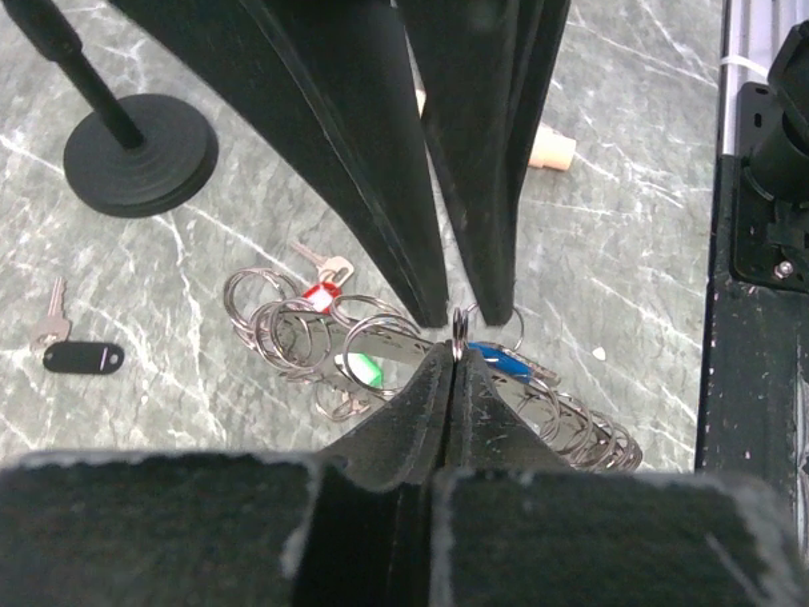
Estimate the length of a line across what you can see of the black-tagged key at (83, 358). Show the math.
Physical size ≈ 5.1 cm
Endpoints: (43, 358), (123, 358)
Size in pixels = 123 − 43 = 80 px
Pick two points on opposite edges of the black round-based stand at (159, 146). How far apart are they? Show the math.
Physical size ≈ 10.8 cm
Endpoints: (73, 190), (208, 122)
Size in pixels = √((208 − 73)² + (190 − 122)²) = 151 px
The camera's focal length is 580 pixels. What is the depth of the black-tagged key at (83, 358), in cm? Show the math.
Depth = focal length × physical size / size in pixels = 580 × 5.1 / 80 = 37.0 cm
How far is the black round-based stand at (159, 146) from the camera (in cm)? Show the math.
Depth = focal length × physical size / size in pixels = 580 × 10.8 / 151 = 41.5 cm
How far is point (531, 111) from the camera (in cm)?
13.0
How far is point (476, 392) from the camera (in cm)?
10.9
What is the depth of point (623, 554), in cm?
3.1
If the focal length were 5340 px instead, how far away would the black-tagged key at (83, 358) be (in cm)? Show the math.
Depth = focal length × physical size / size in pixels = 5340 × 5.1 / 80 = 340.4 cm
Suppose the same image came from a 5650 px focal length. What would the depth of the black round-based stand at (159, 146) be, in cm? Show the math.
Depth = focal length × physical size / size in pixels = 5650 × 10.8 / 151 = 404.1 cm
